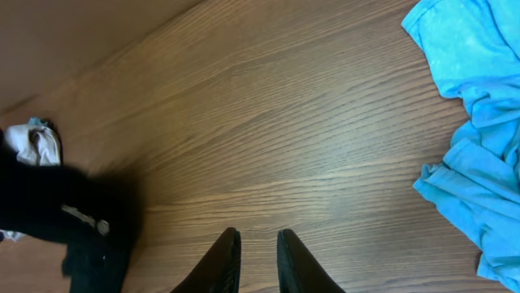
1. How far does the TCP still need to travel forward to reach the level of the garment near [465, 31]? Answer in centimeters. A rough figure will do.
~29 centimeters
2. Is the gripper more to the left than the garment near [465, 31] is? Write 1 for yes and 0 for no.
1
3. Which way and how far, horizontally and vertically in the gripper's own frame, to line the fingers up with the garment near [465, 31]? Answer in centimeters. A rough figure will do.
right: 26 centimeters, then up: 7 centimeters
